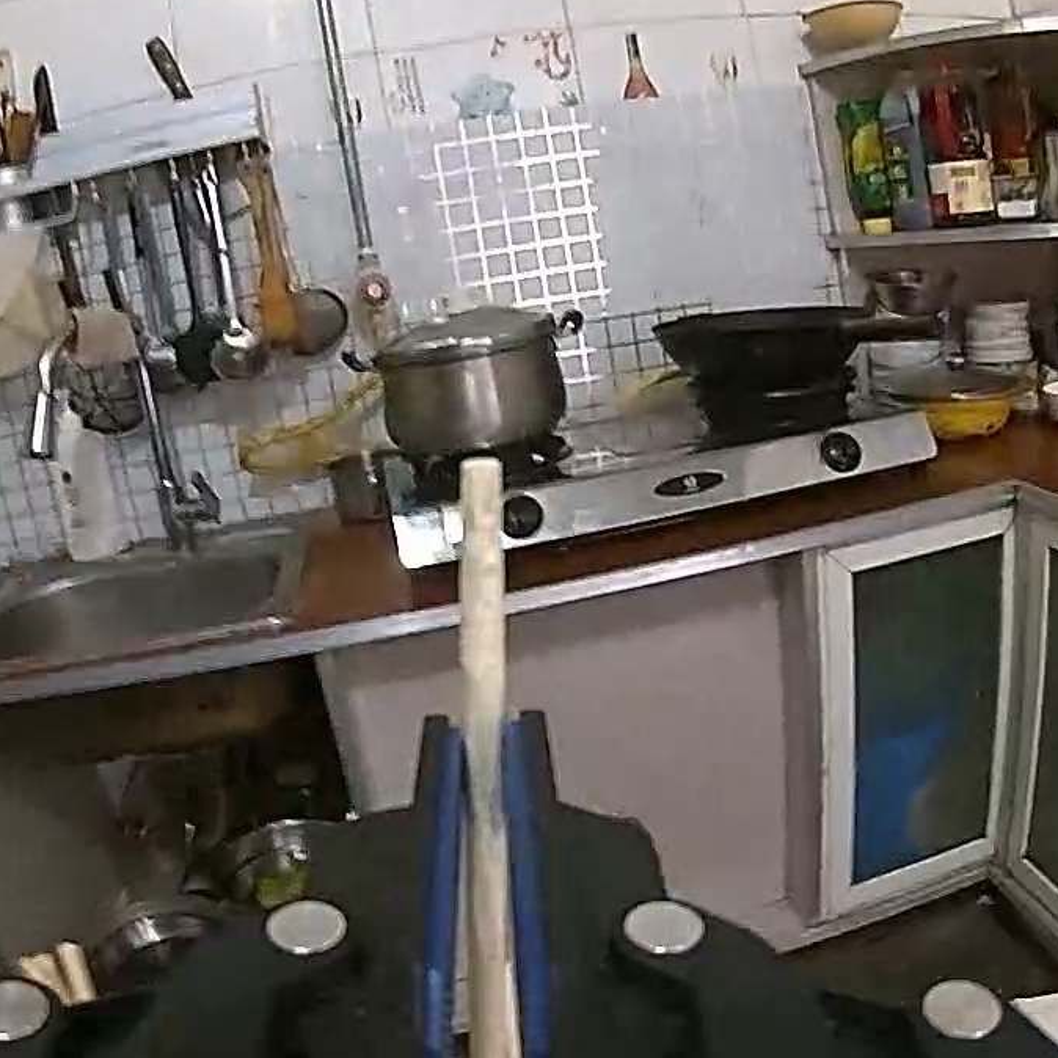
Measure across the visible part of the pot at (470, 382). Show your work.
Physical span ≈ 22.9 cm
Opposite edges: (383, 397), (557, 366)
Apparent span = sqrt((557 - 383)^2 + (397 - 366)^2) = 177 px
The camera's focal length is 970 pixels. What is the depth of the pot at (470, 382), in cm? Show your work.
Distance from the camera = focal length * physical span / apparent span = 970 * 22.9 / 177 = 125.5 cm
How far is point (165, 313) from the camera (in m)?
1.456
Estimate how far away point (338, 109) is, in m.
1.473
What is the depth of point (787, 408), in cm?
124.8
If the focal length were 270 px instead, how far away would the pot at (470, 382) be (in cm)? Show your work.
Distance from the camera = focal length * physical span / apparent span = 270 * 22.9 / 177 = 34.9 cm
